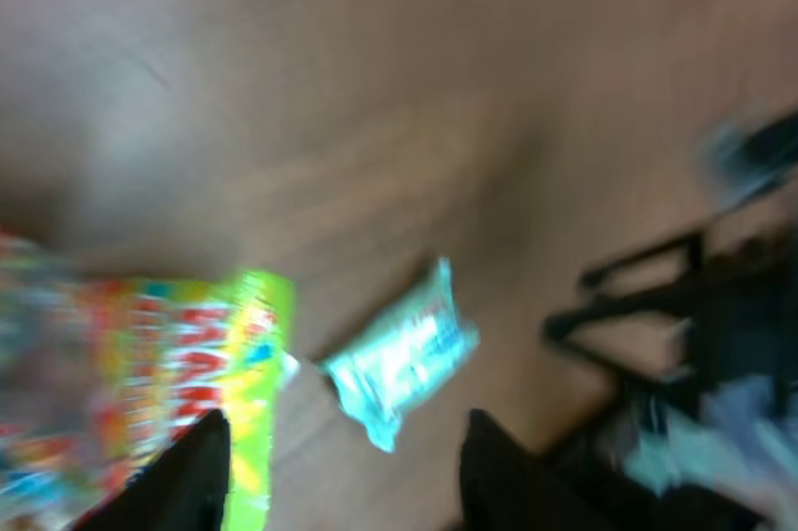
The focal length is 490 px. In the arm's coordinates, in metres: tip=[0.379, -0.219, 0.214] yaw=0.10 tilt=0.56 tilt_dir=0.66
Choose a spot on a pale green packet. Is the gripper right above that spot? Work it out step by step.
Pale green packet: pixel (402, 359)
Where the gripper would land: (193, 292)
Gap right in the picture: about 0.149 m
Gap up in the picture: about -0.073 m
Picture right, in the arm's axes = (cos(yaw), sin(yaw)) = (cos(0.10), sin(0.10)) = (0.995, 0.100)
Picture up, in the arm's axes = (-sin(yaw), cos(yaw)) = (-0.100, 0.995)
Move = gap right * picture right + gap up * picture up = 0.149 * (0.995, 0.100) + (-0.073) * (-0.100, 0.995) = (0.156, -0.058) m
Target = tip + move = (0.379, -0.219) + (0.156, -0.058) = (0.535, -0.277) m
Distance to move = sqrt(0.156^2 + (-0.058)^2) = 0.166 m
Lined up (within 0.02 m)? 0.166 >= 0.02, so no
